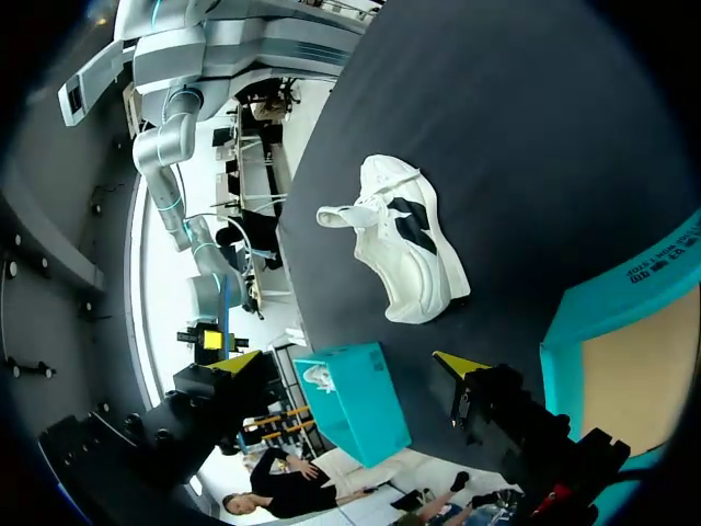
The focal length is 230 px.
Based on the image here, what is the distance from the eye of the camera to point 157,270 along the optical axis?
2.589 metres

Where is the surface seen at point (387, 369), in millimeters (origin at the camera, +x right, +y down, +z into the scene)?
(92, 241, 509)

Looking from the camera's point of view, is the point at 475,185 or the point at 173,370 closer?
the point at 475,185

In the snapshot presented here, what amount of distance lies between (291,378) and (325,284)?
2737 mm

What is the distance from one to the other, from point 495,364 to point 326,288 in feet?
1.829

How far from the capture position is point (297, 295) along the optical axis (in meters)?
1.050

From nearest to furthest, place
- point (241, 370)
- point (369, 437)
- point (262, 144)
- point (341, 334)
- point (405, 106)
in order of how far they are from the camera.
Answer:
point (241, 370)
point (405, 106)
point (369, 437)
point (341, 334)
point (262, 144)

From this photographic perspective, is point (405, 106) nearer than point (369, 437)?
Yes

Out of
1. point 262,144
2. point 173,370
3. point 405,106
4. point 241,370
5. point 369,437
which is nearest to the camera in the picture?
point 241,370

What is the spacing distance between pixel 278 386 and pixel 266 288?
141.6 centimetres

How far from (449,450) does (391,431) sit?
0.507 ft

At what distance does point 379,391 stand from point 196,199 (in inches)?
159.43

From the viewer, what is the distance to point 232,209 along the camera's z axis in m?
3.311

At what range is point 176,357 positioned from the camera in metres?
2.375

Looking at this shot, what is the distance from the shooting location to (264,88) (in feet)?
7.894

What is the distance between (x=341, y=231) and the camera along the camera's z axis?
0.597m

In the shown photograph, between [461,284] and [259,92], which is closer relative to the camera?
[461,284]

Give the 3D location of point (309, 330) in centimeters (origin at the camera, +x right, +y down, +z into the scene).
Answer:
(-17.3, 27.3, 98.6)

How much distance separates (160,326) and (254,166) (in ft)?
10.682

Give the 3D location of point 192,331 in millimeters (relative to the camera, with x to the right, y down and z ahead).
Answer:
(-270, 109, 323)

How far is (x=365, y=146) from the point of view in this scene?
1.471 ft

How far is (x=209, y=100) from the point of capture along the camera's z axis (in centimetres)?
52.8

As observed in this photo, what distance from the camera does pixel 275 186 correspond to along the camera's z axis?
12.856 ft
